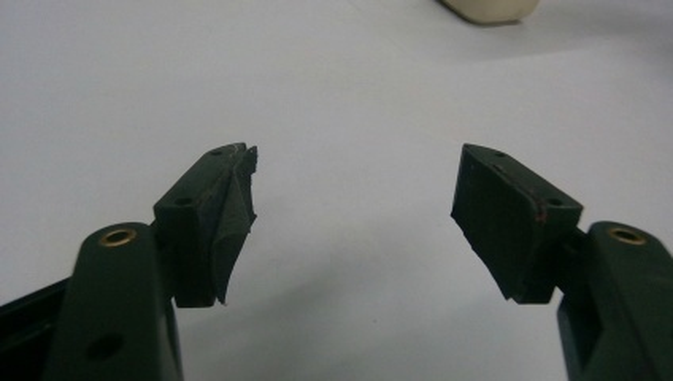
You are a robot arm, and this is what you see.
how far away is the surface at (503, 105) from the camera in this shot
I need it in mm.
232
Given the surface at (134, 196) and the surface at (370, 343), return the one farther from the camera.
surface at (134, 196)
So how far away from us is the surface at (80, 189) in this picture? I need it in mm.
138
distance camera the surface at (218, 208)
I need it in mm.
84
